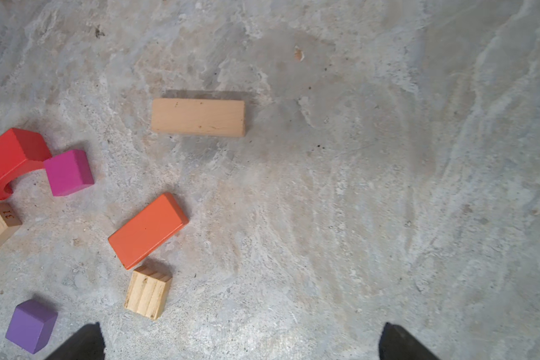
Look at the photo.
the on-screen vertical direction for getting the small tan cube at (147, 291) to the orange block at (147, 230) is up
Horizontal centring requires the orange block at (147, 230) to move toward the right.
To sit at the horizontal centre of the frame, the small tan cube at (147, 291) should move right.
